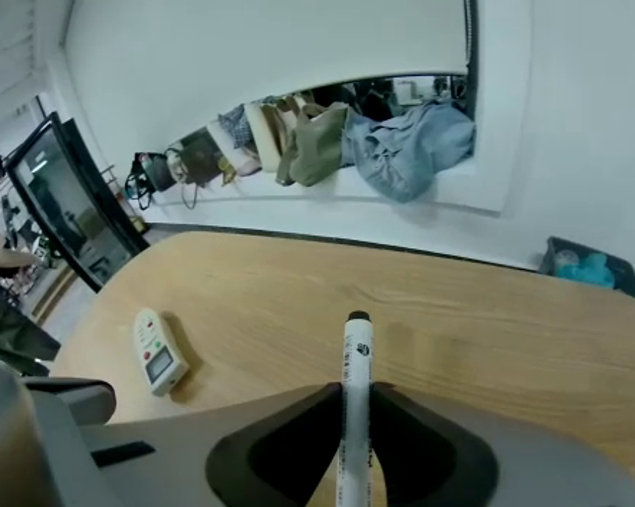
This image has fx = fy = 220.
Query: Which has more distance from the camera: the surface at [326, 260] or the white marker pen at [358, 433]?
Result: the surface at [326, 260]
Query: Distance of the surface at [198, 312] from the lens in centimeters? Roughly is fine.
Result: 24 cm
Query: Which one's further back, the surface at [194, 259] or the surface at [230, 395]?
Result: the surface at [194, 259]
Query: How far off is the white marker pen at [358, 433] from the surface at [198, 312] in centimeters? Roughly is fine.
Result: 22 cm
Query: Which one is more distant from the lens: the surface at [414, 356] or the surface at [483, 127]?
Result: the surface at [483, 127]
